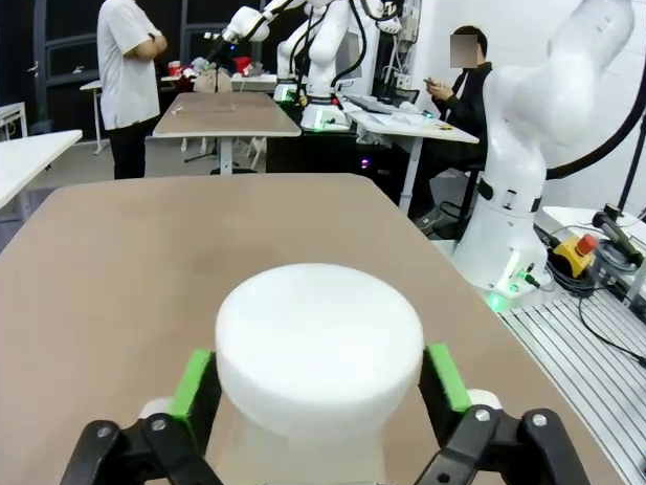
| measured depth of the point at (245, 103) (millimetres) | 1995 |
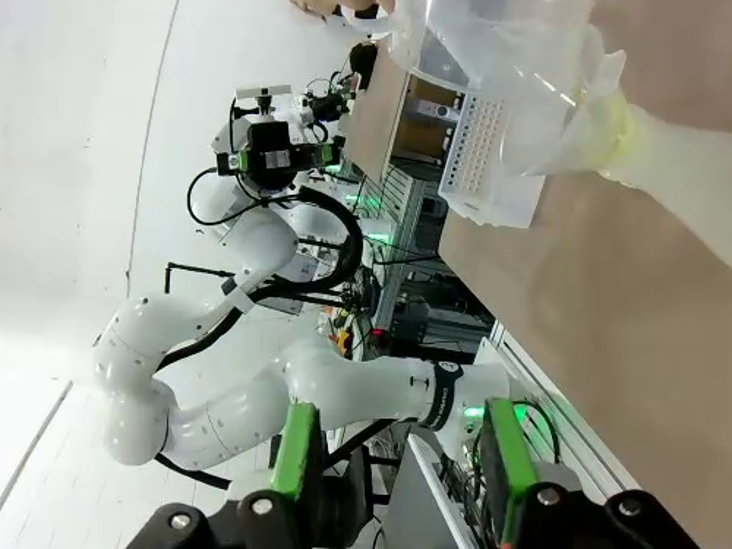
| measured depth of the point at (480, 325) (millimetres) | 2256 |
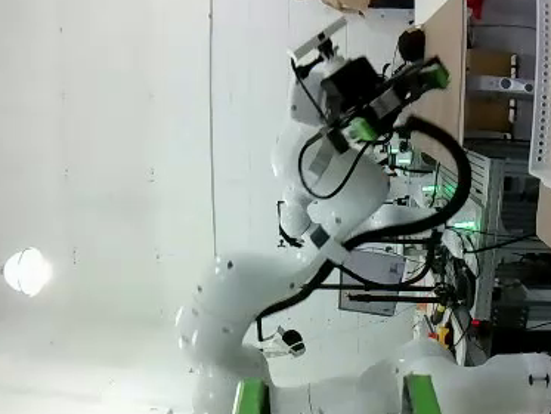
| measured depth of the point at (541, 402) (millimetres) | 718 |
